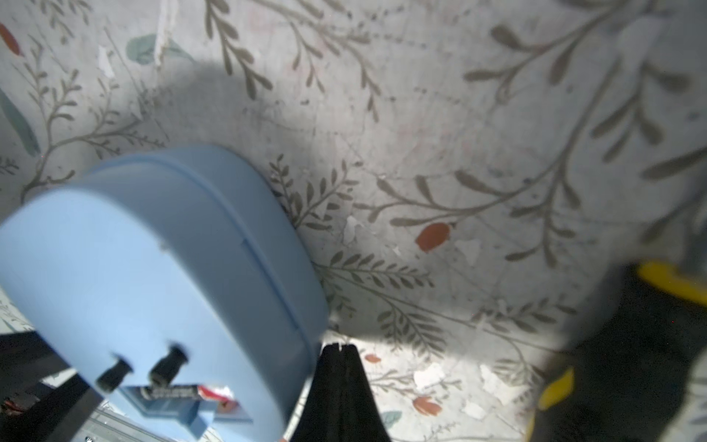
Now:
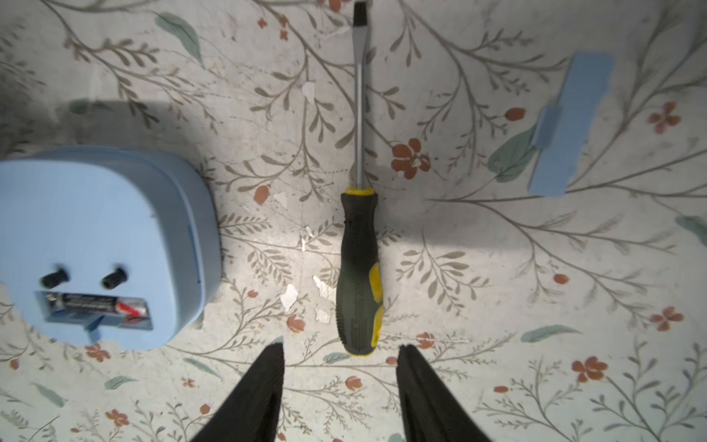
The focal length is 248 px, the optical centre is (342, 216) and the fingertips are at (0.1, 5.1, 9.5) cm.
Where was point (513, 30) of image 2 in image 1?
out of view
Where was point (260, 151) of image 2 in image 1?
[457, 163]
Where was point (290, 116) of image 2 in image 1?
[557, 99]
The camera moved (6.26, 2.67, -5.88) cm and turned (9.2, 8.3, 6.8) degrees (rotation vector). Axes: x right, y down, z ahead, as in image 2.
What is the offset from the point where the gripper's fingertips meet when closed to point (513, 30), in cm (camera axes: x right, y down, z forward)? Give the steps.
Same point in image 1: out of view, so can't triangulate
Depth ≈ 10.6 cm
Right of the camera ≈ 7.3 cm
Down from the camera ≈ -7.4 cm
From the fingertips = (right, down, depth) − fingertips = (7.3, -7.4, 10.6) − (0.1, 5.1, 9.5) = (7.2, -12.5, 1.1) cm
Between the fingers? no
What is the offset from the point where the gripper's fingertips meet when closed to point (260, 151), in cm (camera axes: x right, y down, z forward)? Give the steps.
Same point in image 1: (457, 163)
Lens distortion: small
Without the rotation = (457, 163) rotated by (-9.2, -8.3, -6.8) degrees = (410, 195)
Disparity in x = 410 − 260 = 150 px
Pixels from centre = 410 − 342 = 68 px
Depth = (focal length × move right − pixels from centre × move ahead) / disparity = (248 × 6.26 − 68 × (-5.88)) / 150 = (1552.48 − (-399.84)) / 150 = 1952.32 / 150 = 13.0 cm
Right of the camera ≈ -4.3 cm
Down from the camera ≈ -3.2 cm
From the fingertips = (right, down, depth) − fingertips = (-4.3, -3.2, 13.0) − (0.1, 5.1, 9.5) = (-4.4, -8.3, 3.5) cm
Between the fingers? no
